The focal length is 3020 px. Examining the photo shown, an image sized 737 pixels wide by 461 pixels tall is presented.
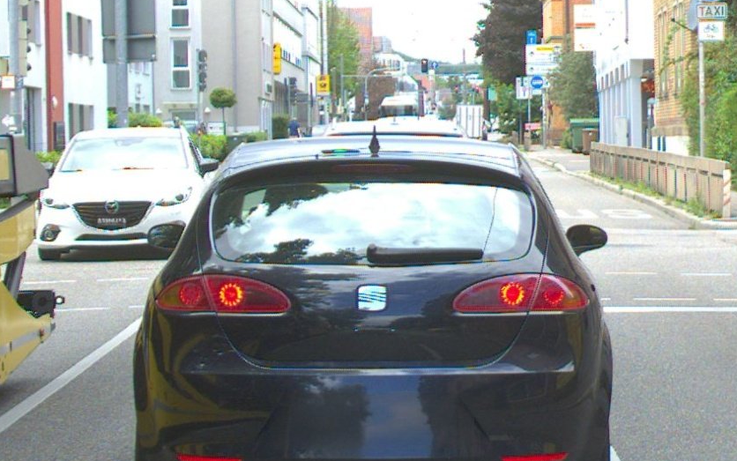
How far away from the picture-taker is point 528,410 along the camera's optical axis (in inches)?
399

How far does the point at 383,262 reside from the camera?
1033 cm

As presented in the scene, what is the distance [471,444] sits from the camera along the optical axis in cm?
986

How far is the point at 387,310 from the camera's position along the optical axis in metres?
10.1

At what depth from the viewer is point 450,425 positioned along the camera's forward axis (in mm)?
10069

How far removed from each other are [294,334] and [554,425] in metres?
0.93

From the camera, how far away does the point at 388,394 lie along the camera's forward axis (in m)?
10.1

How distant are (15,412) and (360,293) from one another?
5.80m

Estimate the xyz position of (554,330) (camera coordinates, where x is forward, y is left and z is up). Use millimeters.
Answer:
(10176, -624, -334)

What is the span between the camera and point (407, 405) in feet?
33.0

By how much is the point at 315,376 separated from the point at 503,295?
69 cm

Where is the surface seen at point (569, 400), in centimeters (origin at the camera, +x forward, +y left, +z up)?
(1022, -68, -57)

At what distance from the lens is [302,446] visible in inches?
397

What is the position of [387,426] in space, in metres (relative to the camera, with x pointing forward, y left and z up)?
(10.08, -0.06, -0.65)

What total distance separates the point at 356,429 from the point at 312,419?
169 millimetres

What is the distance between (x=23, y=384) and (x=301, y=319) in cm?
602

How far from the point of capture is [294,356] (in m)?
10.1
